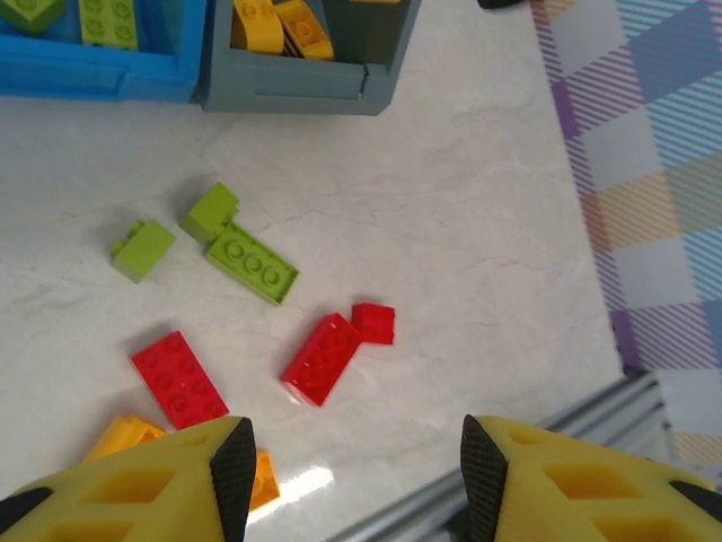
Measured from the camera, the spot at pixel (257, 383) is 31.6cm away.
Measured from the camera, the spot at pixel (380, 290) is 38.7cm away.
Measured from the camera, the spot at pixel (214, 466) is 7.0cm away.
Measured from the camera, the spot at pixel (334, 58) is 36.9cm away.
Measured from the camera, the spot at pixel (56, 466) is 24.7cm away.
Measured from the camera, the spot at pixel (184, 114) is 32.1cm away.
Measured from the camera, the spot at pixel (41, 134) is 27.1cm away.
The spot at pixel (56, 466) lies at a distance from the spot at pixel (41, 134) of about 19.8cm.
